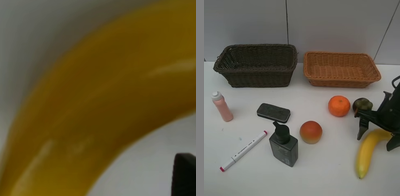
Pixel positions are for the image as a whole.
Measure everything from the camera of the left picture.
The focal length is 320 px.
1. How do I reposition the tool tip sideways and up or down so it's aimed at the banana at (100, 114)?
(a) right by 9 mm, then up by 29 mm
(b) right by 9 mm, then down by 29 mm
a
